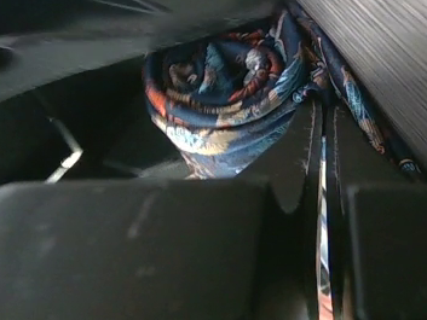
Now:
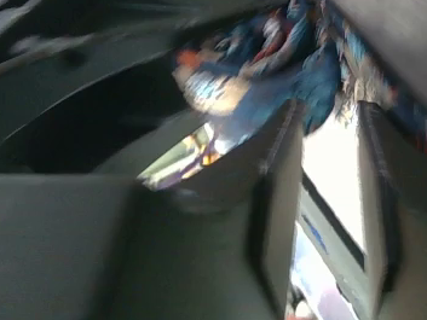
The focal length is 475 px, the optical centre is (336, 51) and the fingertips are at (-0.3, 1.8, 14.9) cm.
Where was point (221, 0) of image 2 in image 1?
[190, 4]
